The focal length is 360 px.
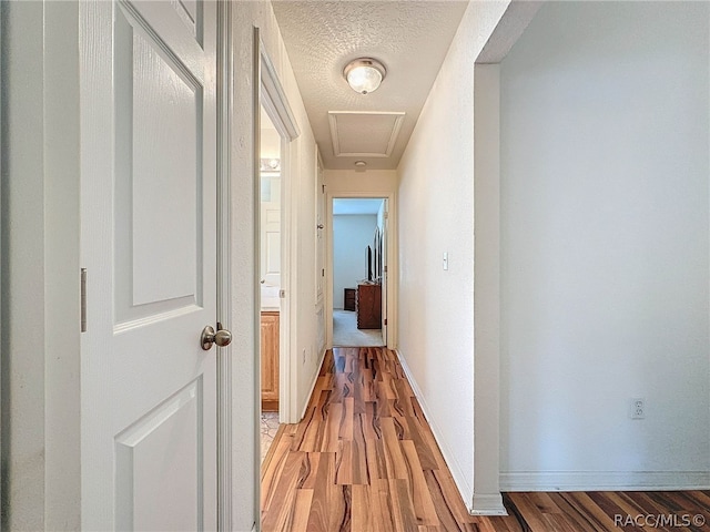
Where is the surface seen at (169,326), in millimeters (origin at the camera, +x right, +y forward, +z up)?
(-400, 786, -130)

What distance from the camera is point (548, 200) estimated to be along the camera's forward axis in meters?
1.79

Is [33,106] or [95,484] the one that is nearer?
[33,106]

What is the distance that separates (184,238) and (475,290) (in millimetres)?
1205

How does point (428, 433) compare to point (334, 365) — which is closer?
point (428, 433)

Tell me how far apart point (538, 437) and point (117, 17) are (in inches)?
85.4

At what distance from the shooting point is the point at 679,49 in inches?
71.0

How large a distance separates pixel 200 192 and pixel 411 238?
8.90 feet

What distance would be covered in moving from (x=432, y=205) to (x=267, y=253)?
1448 mm

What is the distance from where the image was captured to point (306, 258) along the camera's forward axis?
2.94 m

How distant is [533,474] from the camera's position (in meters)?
1.80

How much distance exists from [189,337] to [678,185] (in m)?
2.28

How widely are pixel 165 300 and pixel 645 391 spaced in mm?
2192

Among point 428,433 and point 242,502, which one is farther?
point 428,433

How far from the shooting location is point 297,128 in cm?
243

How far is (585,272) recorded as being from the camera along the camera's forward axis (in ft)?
5.91

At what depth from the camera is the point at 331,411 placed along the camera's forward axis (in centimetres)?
269

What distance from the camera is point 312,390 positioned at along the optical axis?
308 cm

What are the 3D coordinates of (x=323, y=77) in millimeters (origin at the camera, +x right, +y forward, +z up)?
(-204, 2359, 1223)

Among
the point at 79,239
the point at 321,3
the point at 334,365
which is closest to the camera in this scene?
the point at 79,239

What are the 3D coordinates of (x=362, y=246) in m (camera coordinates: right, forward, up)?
(0.18, 9.09, 0.48)

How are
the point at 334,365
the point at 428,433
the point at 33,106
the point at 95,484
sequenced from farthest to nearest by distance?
the point at 334,365 > the point at 428,433 > the point at 95,484 > the point at 33,106

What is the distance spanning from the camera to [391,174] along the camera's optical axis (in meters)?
4.59
